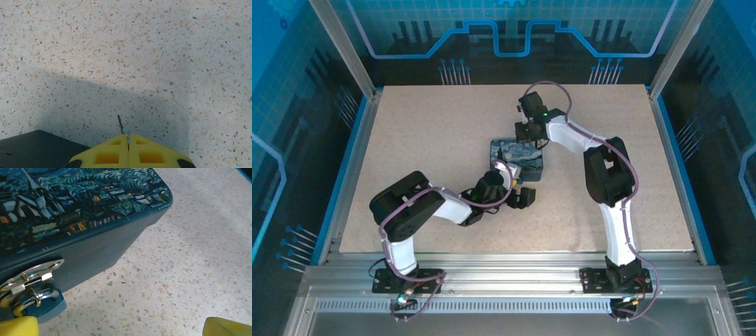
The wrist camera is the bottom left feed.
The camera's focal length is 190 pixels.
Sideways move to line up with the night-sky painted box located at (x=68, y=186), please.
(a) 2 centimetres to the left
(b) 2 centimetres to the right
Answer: a
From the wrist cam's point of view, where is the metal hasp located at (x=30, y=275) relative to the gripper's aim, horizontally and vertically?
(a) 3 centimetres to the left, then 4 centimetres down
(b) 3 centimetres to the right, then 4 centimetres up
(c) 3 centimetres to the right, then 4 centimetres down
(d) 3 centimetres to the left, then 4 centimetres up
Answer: d
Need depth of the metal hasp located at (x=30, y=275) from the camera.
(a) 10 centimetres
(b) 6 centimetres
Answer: b
